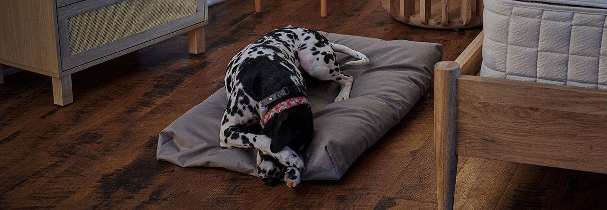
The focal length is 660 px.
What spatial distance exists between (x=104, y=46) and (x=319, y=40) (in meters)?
0.98

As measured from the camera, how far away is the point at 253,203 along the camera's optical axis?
6.92 feet

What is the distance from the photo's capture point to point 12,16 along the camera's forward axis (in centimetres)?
285

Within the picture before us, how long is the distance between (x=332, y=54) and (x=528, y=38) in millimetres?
1116

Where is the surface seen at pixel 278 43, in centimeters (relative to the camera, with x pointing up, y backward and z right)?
(25, -266, -10)

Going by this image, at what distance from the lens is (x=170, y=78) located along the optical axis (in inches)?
125

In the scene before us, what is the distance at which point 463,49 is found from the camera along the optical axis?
3.46m

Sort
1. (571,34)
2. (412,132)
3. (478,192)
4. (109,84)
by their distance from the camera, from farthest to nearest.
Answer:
(109,84), (412,132), (478,192), (571,34)

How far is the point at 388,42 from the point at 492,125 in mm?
1422

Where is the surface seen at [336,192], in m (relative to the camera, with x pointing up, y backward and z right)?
(-0.29, -2.17, 0.11)

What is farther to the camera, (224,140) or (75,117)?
(75,117)

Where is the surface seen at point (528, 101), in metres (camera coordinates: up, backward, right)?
(0.01, -1.71, 0.59)

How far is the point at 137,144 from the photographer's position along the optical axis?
2520 millimetres

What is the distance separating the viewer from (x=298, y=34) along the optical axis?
2.80 m

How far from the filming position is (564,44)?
1.77 m

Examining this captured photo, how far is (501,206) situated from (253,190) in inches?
31.5

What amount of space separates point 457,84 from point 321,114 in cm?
86

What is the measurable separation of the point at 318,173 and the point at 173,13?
1.47m

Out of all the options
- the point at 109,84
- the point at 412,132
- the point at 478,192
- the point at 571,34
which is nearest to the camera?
the point at 571,34

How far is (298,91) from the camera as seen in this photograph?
7.50 feet

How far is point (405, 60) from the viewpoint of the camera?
2.92 metres

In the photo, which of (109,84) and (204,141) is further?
(109,84)
